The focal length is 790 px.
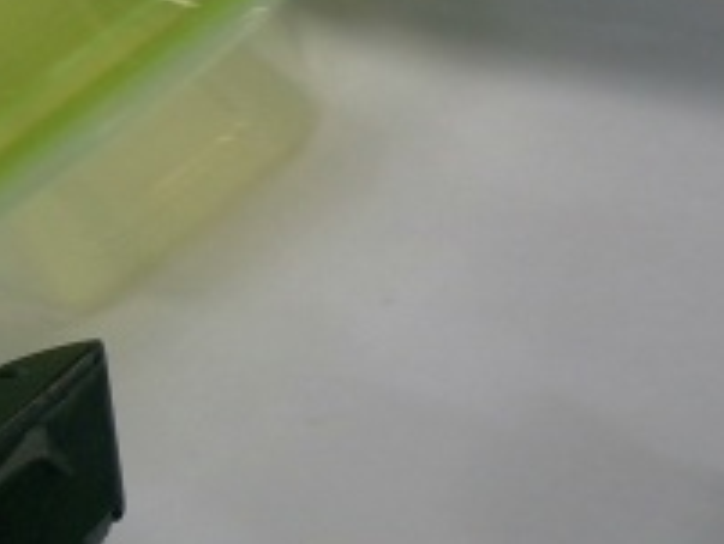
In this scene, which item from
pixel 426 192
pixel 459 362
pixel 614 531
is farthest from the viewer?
pixel 426 192

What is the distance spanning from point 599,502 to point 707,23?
4.41 inches

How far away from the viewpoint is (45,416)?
76 mm

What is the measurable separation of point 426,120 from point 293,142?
0.035 metres

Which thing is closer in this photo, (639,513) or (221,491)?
(639,513)

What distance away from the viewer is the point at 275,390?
16.1 centimetres

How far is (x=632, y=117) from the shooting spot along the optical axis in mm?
166

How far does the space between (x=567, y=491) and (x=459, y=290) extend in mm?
47

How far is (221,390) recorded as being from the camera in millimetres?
166

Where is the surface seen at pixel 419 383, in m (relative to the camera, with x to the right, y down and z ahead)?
(0.011, 0.021, 0.149)

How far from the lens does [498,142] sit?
17.6cm

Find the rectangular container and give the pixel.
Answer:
[27, 59]

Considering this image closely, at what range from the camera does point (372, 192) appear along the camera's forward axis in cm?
18.1

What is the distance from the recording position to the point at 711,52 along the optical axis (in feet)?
0.549

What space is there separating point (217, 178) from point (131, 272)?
0.032m

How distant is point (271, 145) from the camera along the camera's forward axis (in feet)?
0.666

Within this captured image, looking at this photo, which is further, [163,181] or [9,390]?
[163,181]

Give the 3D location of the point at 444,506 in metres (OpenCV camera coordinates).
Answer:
(0.015, 0.041, 0.133)
